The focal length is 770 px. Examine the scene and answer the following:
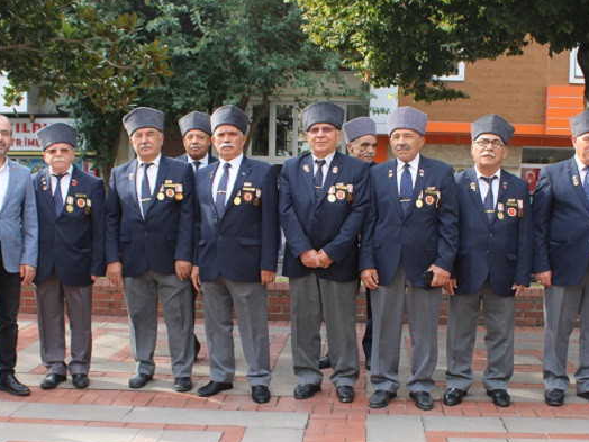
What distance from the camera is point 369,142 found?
6.58m

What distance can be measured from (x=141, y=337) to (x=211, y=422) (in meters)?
1.21

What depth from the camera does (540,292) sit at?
8.51 metres

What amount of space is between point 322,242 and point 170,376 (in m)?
1.79

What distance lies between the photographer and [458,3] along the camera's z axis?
30.4ft

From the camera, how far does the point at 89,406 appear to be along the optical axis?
210 inches

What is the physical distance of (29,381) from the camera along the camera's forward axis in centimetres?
594

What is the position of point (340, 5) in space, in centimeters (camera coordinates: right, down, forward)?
(63, -299, 1067)

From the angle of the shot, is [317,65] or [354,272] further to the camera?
[317,65]

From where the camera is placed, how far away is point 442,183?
542 cm

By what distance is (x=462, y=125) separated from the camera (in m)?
19.2

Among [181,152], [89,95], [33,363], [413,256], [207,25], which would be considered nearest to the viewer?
[413,256]

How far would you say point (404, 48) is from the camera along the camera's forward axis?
10.8 metres

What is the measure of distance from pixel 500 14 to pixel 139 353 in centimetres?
494

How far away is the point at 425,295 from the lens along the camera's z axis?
216 inches

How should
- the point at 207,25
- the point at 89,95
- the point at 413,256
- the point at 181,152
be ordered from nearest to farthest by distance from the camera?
the point at 413,256, the point at 89,95, the point at 207,25, the point at 181,152

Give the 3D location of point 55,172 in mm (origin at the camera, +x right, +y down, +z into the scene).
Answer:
(-1830, -370, 5835)

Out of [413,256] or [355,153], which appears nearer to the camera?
[413,256]

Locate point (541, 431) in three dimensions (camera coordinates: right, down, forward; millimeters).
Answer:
(1577, 1344, 4907)

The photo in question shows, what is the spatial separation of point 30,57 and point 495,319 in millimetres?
6312

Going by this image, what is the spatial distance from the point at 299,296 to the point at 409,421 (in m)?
1.18

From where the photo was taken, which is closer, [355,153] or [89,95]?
[355,153]

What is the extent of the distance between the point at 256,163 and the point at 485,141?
5.45 feet
